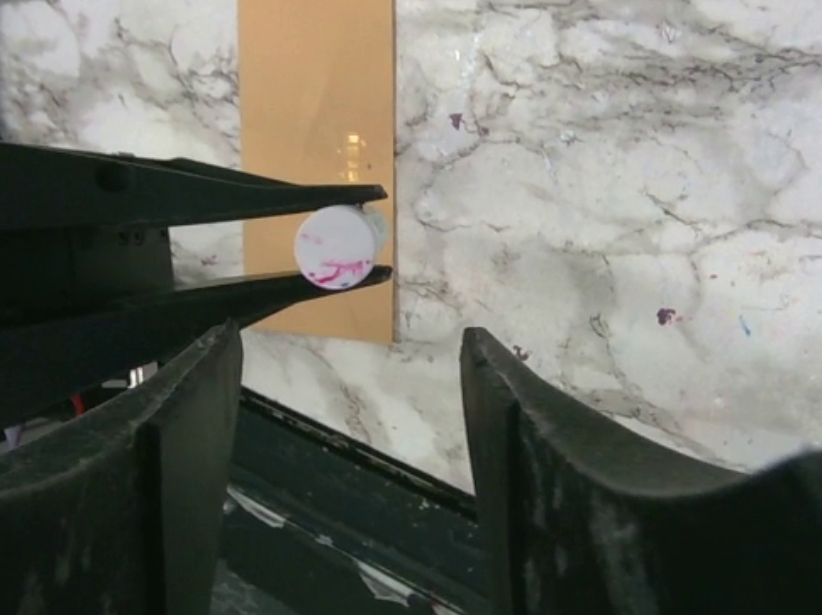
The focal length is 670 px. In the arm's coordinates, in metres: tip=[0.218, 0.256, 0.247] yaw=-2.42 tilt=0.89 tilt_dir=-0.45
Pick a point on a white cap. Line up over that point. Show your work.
White cap: pixel (339, 239)
Going straight down, the gripper lands at: (555, 263)
Gap right in the picture: about -0.019 m
Gap up in the picture: about 0.022 m
Picture right, in the arm's axes = (cos(yaw), sin(yaw)) = (cos(-2.42), sin(-2.42)) = (-0.751, -0.661)
Picture up, in the arm's axes = (-sin(yaw), cos(yaw)) = (0.661, -0.751)
Move = gap right * picture right + gap up * picture up = -0.019 * (-0.751, -0.661) + 0.022 * (0.661, -0.751) = (0.029, -0.004) m
Target = tip + move = (0.218, 0.256) + (0.029, -0.004) = (0.247, 0.252) m
Distance to move = sqrt(0.029^2 + (-0.004)^2) = 0.029 m
Lined up before the move (within 0.02 m)? 0.029 >= 0.02, so no
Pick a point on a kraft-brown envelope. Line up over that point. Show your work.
Kraft-brown envelope: pixel (316, 39)
Going straight down, the gripper lands at: (555, 263)
Gap right in the picture: about -0.143 m
Gap up in the picture: about 0.135 m
Picture right, in the arm's axes = (cos(yaw), sin(yaw)) = (cos(-2.42), sin(-2.42)) = (-0.751, -0.661)
Picture up, in the arm's axes = (-sin(yaw), cos(yaw)) = (0.661, -0.751)
Move = gap right * picture right + gap up * picture up = -0.143 * (-0.751, -0.661) + 0.135 * (0.661, -0.751) = (0.197, -0.007) m
Target = tip + move = (0.218, 0.256) + (0.197, -0.007) = (0.415, 0.249) m
Distance to move = sqrt(0.197^2 + (-0.007)^2) = 0.197 m
Lined up before the move (within 0.02 m)? 0.197 >= 0.02, so no
